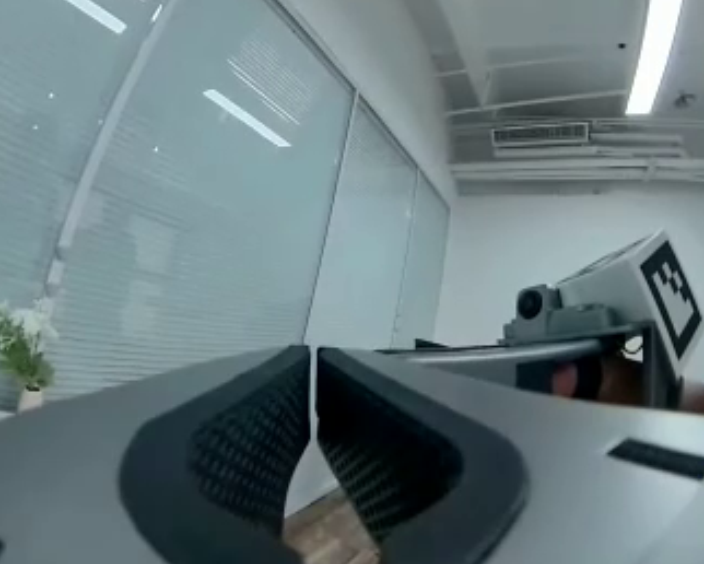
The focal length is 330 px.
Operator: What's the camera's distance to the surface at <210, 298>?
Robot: I'd estimate 1050 mm.
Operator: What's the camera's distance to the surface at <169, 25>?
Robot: I'd estimate 689 mm.
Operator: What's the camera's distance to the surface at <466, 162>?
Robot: I'd estimate 3148 mm.
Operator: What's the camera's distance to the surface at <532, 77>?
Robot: I'd estimate 2392 mm.
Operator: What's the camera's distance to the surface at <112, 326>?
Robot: I'd estimate 779 mm.
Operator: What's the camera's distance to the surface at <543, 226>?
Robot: I'd estimate 3084 mm.
